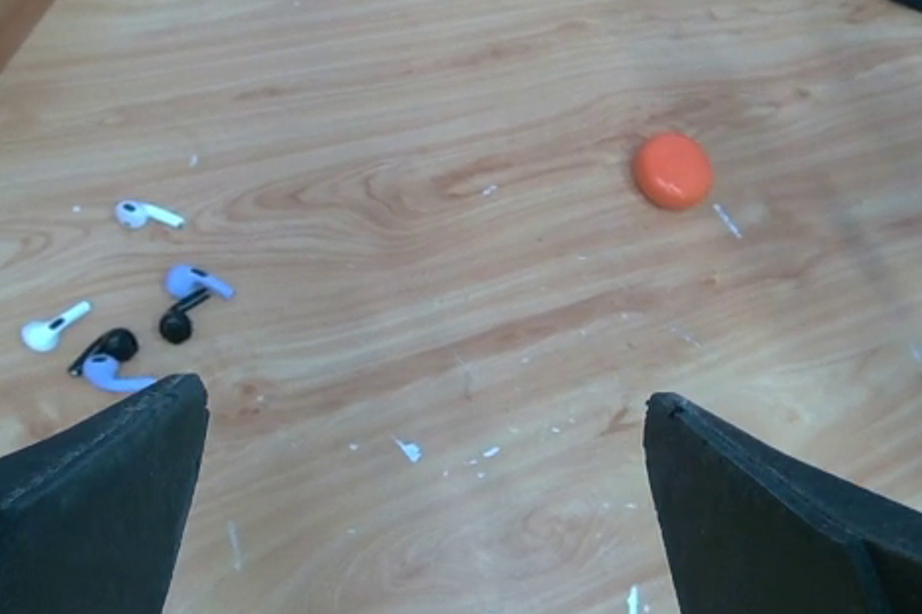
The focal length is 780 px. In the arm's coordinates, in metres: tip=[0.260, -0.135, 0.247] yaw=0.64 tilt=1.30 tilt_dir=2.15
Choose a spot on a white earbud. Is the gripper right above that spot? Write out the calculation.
White earbud: at (42, 335)
Where the gripper would land: (310, 544)
Gap right in the image ~ -0.131 m
Gap up in the image ~ 0.082 m
Image right, in the arm's axes = (cos(yaw), sin(yaw)) = (cos(0.64), sin(0.64)) = (0.802, 0.597)
Image up, in the arm's axes = (-sin(yaw), cos(yaw)) = (-0.597, 0.802)
Move = gap right * image right + gap up * image up = -0.131 * (0.802, 0.597) + 0.082 * (-0.597, 0.802) = (-0.154, -0.012) m
New position = tip + move = (0.260, -0.135) + (-0.154, -0.012) = (0.106, -0.147) m
Distance to move = sqrt((-0.154)**2 + (-0.012)**2) = 0.154 m
Lined up (within 0.02 m)? 0.154 >= 0.02, so no
